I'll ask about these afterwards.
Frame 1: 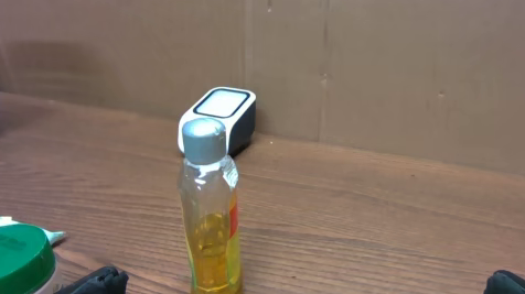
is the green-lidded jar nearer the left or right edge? Left
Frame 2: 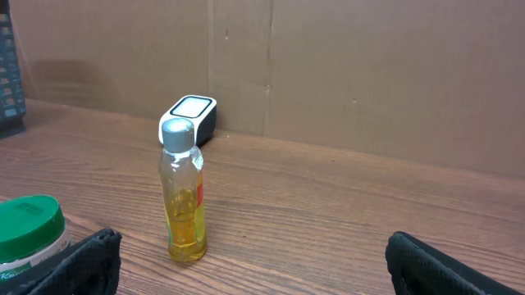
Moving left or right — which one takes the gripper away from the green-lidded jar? Right
